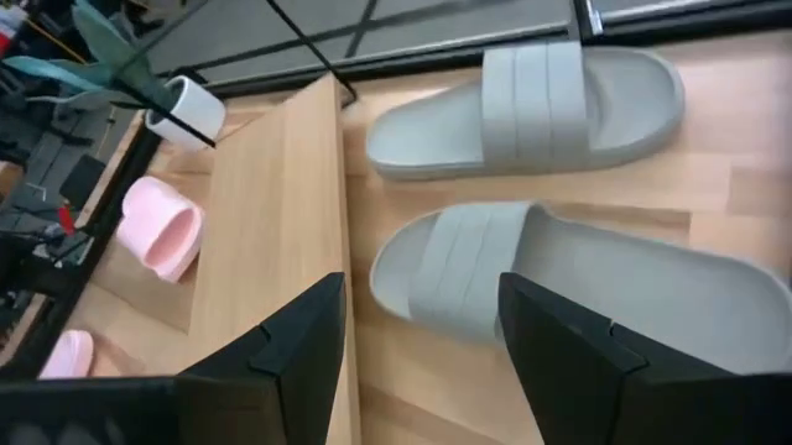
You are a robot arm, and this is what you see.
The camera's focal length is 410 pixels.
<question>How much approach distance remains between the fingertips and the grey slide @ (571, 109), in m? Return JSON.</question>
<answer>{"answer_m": 0.189}</answer>
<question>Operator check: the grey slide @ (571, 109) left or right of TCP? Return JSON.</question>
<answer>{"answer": "right"}</answer>
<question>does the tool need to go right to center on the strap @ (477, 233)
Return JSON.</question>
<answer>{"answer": true}</answer>
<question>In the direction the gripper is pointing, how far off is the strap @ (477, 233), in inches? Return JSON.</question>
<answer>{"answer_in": 6.1}</answer>
